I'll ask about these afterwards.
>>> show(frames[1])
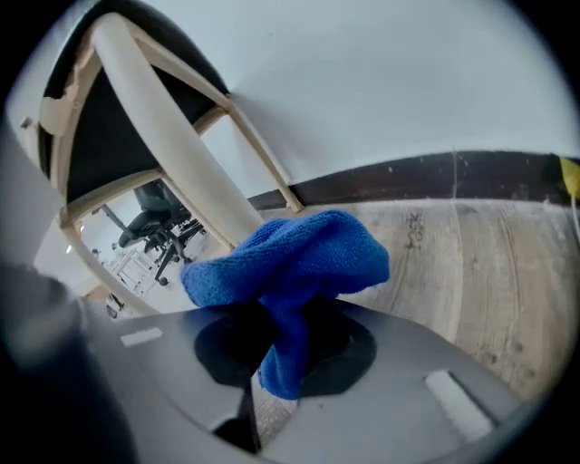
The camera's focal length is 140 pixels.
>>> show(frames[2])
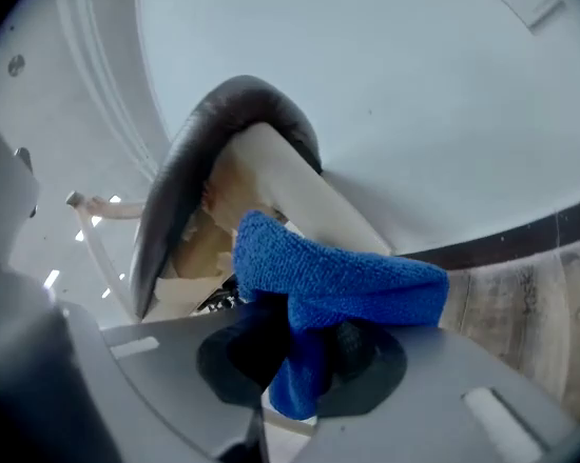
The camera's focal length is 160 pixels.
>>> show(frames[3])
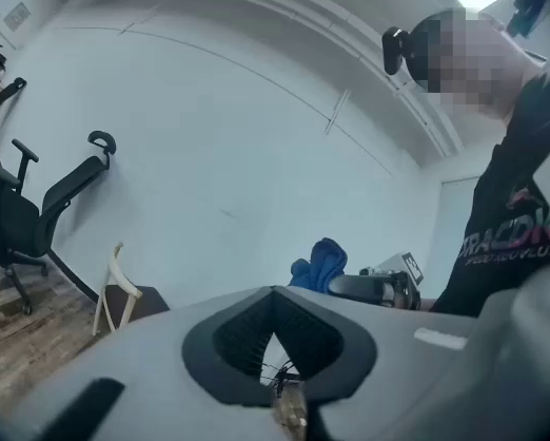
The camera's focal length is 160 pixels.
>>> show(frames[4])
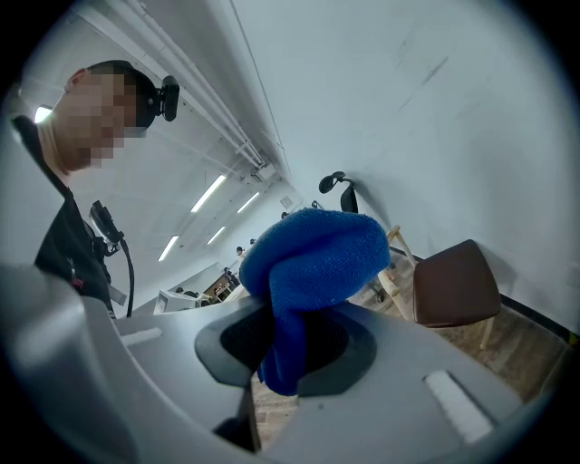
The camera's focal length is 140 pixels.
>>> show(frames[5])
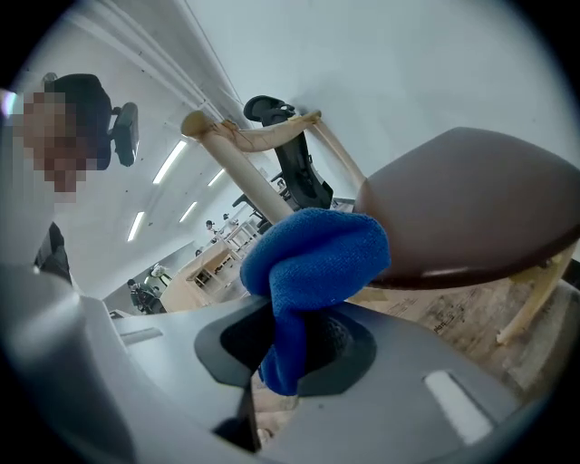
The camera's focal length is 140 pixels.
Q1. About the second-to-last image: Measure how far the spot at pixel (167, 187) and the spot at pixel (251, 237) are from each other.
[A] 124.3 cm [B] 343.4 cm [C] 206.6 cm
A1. [B]

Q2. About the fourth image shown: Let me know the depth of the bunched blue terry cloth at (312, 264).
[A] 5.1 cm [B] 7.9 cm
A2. [B]

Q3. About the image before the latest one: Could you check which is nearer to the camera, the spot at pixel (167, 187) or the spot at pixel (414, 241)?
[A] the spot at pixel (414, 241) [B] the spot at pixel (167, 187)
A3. [A]

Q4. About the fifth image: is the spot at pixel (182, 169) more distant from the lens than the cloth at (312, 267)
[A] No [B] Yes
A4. [B]

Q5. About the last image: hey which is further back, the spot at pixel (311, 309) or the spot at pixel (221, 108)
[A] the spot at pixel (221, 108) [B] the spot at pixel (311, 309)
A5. [A]

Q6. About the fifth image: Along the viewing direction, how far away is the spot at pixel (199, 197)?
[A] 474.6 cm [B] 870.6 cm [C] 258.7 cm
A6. [A]

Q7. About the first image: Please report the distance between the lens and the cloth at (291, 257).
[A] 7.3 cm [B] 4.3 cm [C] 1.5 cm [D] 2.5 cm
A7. [A]

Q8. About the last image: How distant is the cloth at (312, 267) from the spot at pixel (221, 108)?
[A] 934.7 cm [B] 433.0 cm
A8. [B]

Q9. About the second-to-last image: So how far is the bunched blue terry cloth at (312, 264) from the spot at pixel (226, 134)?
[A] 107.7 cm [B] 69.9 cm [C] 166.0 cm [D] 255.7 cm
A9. [D]

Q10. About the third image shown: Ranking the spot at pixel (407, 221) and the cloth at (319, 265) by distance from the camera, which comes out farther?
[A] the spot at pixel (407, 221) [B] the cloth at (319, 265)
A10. [A]

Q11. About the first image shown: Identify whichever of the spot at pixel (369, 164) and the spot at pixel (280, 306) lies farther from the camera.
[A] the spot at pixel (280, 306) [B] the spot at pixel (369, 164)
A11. [B]

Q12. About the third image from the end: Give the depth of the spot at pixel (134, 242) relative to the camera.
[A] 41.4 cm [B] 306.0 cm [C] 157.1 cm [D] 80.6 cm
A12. [D]

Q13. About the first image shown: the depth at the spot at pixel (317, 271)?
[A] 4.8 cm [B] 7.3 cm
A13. [B]

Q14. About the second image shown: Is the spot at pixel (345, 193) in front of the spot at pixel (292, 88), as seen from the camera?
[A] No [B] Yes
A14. [A]

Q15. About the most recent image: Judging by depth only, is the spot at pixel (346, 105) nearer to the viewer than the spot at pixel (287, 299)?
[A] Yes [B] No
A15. [B]

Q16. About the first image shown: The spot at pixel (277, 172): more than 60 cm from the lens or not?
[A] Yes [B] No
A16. [B]

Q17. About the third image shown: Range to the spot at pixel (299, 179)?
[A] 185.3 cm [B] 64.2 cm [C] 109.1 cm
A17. [C]

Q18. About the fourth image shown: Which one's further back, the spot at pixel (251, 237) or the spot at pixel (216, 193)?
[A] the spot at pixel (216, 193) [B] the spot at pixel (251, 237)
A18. [B]

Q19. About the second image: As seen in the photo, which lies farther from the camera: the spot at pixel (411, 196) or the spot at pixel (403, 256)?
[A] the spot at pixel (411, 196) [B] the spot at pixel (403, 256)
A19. [B]

